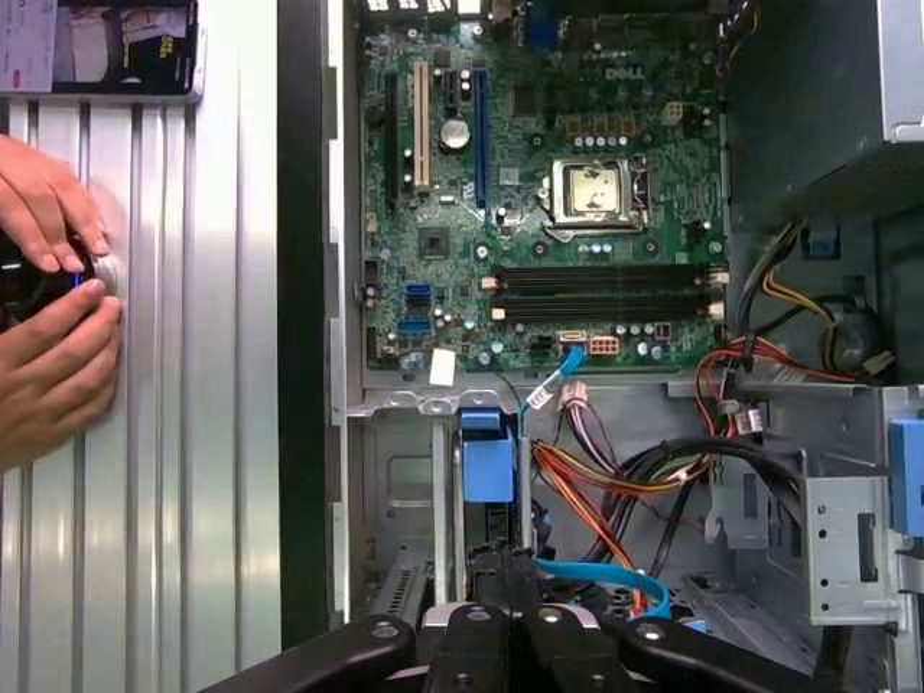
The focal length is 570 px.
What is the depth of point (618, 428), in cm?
39.1
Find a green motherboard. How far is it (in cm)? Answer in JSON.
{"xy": [543, 191], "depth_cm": 38.5}
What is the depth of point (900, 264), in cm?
36.8
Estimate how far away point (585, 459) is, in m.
0.39
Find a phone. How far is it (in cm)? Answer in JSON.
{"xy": [130, 51], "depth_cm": 41.0}
